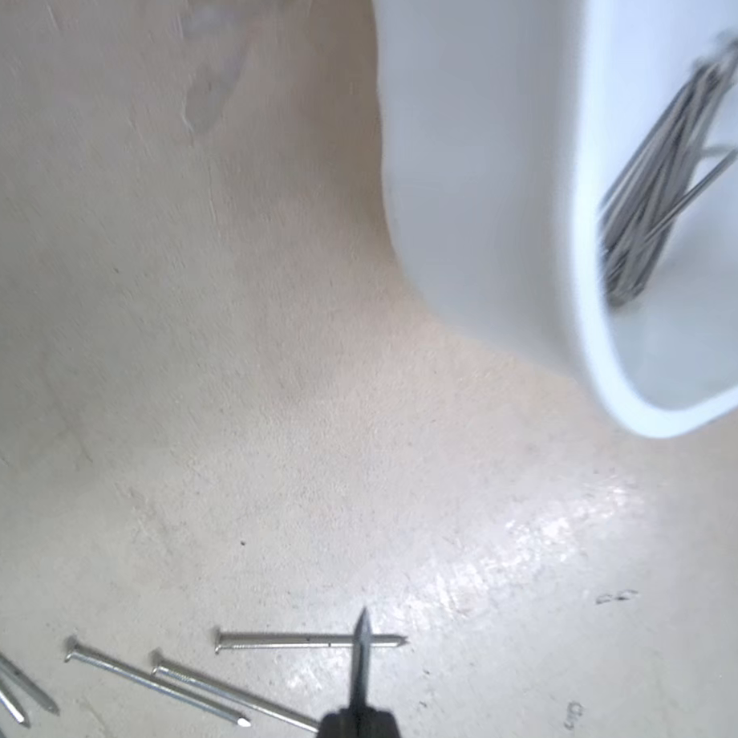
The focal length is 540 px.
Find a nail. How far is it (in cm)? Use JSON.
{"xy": [79, 653], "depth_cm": 20.0}
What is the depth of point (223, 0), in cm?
17.4
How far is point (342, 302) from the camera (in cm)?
18.9
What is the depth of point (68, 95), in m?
0.176
